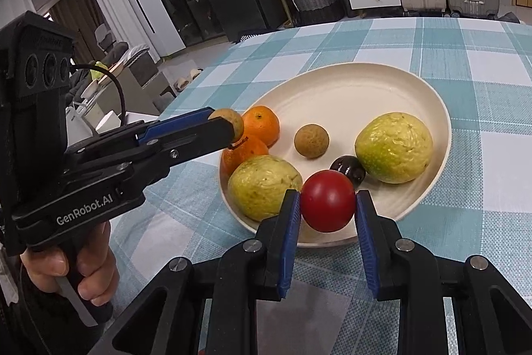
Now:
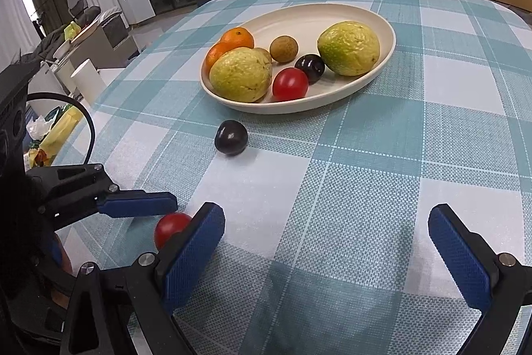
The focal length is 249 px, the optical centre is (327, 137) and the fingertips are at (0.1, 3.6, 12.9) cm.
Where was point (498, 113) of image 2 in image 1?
out of view
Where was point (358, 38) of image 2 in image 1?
[407, 146]
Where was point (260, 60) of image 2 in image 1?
[285, 177]
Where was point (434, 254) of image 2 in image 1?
out of view
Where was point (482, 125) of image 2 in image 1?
out of view
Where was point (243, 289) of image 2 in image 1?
out of view
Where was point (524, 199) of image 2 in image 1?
out of view
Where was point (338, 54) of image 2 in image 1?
[383, 167]
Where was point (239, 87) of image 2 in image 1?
[262, 214]
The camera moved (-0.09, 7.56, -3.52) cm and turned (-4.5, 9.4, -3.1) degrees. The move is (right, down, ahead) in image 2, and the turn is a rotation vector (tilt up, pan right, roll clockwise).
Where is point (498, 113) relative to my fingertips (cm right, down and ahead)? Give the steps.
Match in image 1: out of view, so can't triangulate
Depth ≈ 18.2 cm
Right of the camera ≈ 15.2 cm
Down from the camera ≈ -2.2 cm
Offset = (right, down, depth) − fingertips = (15.2, -2.2, 18.2) − (0.1, 3.6, 12.9) = (15.1, -5.8, 5.3) cm
Would the fingertips close on that exact spot? no
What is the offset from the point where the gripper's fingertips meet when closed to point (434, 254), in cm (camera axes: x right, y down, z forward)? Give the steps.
Match in image 1: out of view, so can't triangulate
Depth ≈ 12.2 cm
Right of the camera ≈ 6.2 cm
Down from the camera ≈ 6.7 cm
Offset = (right, down, depth) − fingertips = (6.2, 6.7, 12.2) − (0.1, 3.6, 12.9) = (6.1, 3.1, -0.7) cm
Would the fingertips close on that exact spot? no
